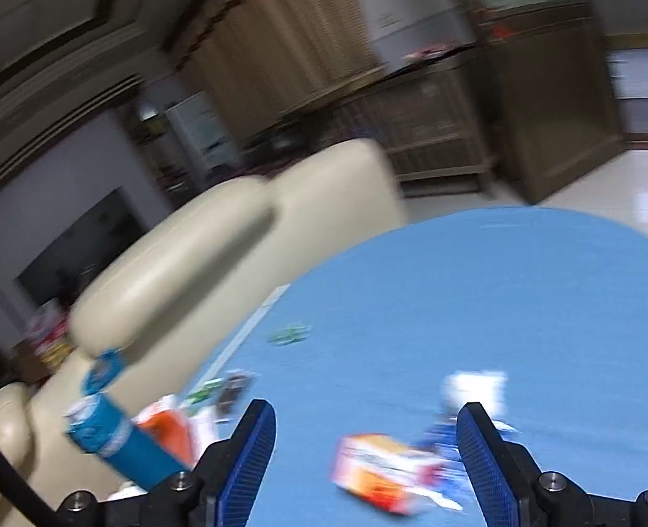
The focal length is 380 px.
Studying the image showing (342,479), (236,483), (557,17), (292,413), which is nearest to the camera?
(236,483)

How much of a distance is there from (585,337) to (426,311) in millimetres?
223

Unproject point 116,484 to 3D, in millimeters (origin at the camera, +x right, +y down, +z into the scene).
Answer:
(-431, 422, 579)

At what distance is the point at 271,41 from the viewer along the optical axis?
2.995m

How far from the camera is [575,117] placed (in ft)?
5.145

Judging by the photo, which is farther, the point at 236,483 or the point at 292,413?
the point at 292,413

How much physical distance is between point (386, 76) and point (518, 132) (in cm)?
79.3

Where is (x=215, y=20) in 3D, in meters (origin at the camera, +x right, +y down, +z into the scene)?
(-1.164, -2.512, 3.193)

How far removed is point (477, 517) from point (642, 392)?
0.192 m

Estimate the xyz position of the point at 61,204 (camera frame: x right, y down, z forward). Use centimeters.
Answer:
(-297.1, -74.9, 349.0)

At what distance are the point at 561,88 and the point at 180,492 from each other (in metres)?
2.096

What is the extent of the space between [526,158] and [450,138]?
0.466 meters

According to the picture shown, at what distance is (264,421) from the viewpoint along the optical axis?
106 mm

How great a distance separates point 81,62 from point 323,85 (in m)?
2.713

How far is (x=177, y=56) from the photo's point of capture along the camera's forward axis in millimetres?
3915

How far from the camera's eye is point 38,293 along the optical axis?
10.739ft

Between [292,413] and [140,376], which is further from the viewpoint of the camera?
[140,376]

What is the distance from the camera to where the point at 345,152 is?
3.175 feet

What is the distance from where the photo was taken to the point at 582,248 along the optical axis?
1.438ft

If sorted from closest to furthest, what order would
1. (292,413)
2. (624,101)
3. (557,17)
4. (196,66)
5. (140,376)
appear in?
(292,413), (140,376), (557,17), (624,101), (196,66)

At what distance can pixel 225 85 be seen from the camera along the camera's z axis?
3.749 m

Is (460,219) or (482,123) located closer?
(460,219)

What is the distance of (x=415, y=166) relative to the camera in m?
2.223
